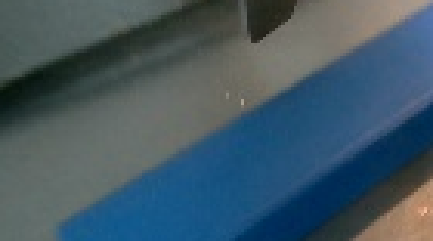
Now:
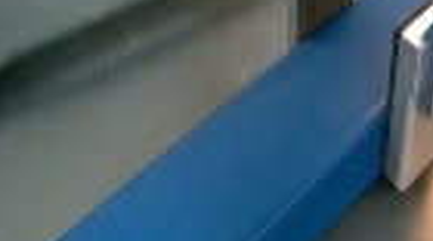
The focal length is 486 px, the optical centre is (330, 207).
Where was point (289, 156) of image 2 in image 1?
[248, 174]
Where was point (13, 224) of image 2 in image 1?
[25, 211]
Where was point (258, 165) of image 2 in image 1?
[222, 181]
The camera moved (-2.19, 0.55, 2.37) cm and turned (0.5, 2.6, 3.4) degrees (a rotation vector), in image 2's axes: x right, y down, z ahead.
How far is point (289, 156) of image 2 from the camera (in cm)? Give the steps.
In image 1: (248, 174)
Lens distortion: small, but non-square pixels can throw off triangulation
Depth by eye ~ 12.6 cm
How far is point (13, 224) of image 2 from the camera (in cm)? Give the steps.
In image 1: (25, 211)
Lens distortion: small
Corrected for the turn = (25, 211) rotated by (-0.5, -2.6, -3.4) degrees = (-6, 235)
Parallax in x = -6 - 13 = -19 px
Pixels from centre = -6 - 330 = -336 px
Depth = (focal length * move right - pixels from centre * move ahead) / parallax = (486 * (-2.19) - (-336) * 2.37) / (-19) = (-1064.34 - (-796.32)) / (-19) = -268.02 / (-19) = 14.1 cm
